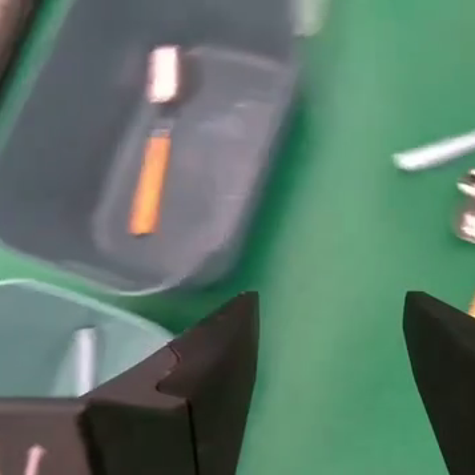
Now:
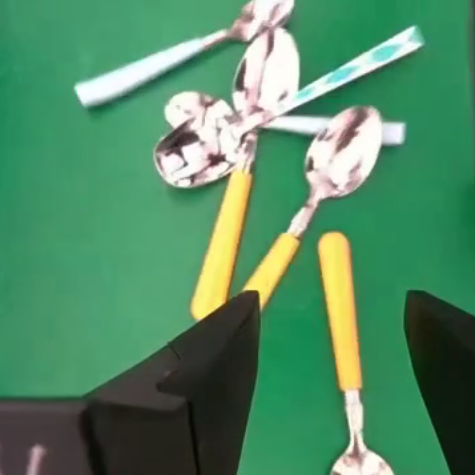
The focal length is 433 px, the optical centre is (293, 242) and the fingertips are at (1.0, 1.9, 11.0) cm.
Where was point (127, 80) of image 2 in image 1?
[433, 155]
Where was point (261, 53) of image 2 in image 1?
out of view
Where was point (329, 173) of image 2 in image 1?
out of view
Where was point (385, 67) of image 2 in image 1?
out of view
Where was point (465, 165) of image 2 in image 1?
out of view
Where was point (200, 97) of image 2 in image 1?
out of view
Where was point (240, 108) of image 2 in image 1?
out of view
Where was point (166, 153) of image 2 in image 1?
[458, 213]
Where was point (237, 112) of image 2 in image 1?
out of view
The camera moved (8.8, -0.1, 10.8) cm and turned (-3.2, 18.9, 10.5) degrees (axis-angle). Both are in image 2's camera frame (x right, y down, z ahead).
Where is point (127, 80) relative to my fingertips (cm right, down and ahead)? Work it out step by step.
In image 1: (433, 155)
Lens distortion: small
Without the rotation = (433, 155) rotated by (3.2, -18.9, -10.5) degrees = (268, 123)
Shift in x = 268 - 127 = 141 px
Pixels from centre = 268 - 293 = -25 px
Depth = (focal length * move right - pixels from centre * move ahead) / shift = (433 * 8.8 - (-25) * 10.8) / 141 = (3810.4 - (-270)) / 141 = 4080.4 / 141 = 28.9 cm
Right of the camera = (x - centre x) * depth / focal length = (127 - 293) * 28.9 / 433 = -11.1 cm
Down from the camera = (y - centre y) * depth / focal length = (80 - 242) * 28.9 / 433 = -10.8 cm
From the fingertips = (right, down, depth) - fingertips = (-11.1, -10.8, 28.9) - (1.0, 1.9, 11.0) = (-12.1, -12.7, 17.9) cm
Would the fingertips close on that exact spot? no
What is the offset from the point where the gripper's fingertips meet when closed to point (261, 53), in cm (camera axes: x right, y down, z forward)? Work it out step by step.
In image 1: out of view, so can't triangulate
Depth by eye: about 27.8 cm
Right of the camera = (x - centre x) * depth / focal length = (261 - 293) * 27.8 / 433 = -2.1 cm
Down from the camera = (y - centre y) * depth / focal length = (53 - 242) * 27.8 / 433 = -12.1 cm
From the fingertips = (right, down, depth) - fingertips = (-2.1, -12.1, 27.8) - (1.0, 1.9, 11.0) = (-3.1, -14.0, 16.8) cm
Would the fingertips close on that exact spot? no
